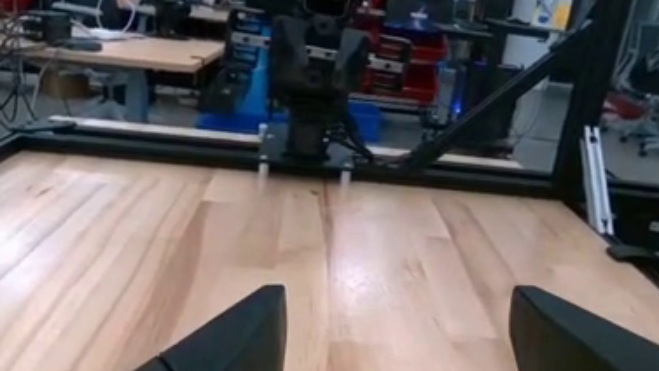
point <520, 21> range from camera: 450 cm.
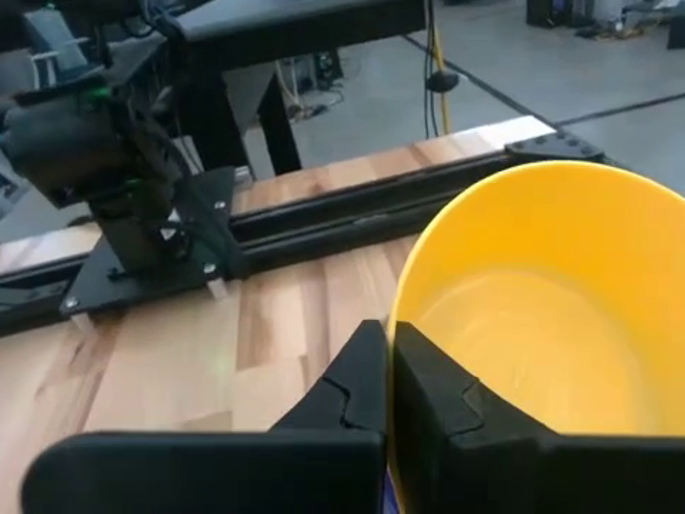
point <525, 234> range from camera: 14 cm.
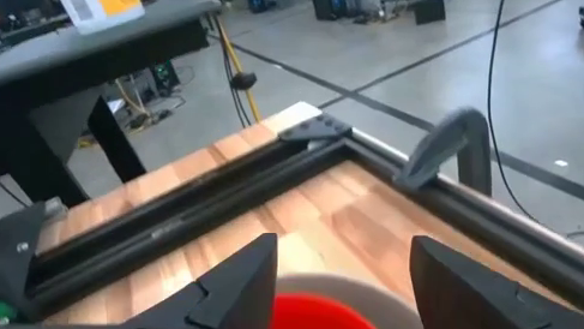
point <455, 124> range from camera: 31 cm.
